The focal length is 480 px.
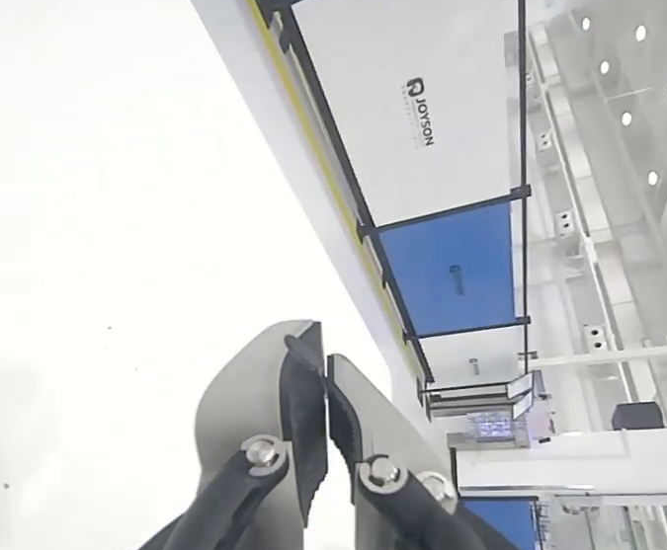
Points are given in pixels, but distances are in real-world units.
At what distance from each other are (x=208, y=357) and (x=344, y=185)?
7.601ft

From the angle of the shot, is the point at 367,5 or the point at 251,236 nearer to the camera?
the point at 251,236

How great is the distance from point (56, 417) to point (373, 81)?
2146 millimetres

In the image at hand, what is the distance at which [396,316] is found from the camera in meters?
3.50

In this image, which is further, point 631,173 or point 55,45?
point 631,173

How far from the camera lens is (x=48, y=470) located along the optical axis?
0.19 meters

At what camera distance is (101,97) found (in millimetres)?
277

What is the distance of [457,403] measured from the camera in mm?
4105

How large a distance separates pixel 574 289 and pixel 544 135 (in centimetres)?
248.1

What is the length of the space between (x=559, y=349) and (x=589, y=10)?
16.594ft

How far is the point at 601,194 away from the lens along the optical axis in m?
6.64

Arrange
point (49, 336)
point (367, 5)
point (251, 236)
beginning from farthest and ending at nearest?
point (367, 5) > point (251, 236) > point (49, 336)

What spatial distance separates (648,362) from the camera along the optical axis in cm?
547.2

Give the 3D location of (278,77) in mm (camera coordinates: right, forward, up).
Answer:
(-225, 1957, 776)

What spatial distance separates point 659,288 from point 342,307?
6.66m

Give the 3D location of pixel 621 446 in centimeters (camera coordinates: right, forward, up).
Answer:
(265.4, 392.6, -158.2)

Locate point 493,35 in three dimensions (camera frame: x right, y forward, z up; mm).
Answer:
(628, 1955, 922)

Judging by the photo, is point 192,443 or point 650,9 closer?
point 192,443

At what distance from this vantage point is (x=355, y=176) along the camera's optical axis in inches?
98.59

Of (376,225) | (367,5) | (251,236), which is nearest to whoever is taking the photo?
(251,236)

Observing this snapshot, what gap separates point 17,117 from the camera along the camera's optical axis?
0.726 ft

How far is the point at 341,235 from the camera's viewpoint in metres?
2.45

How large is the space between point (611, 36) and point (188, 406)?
8.56 metres
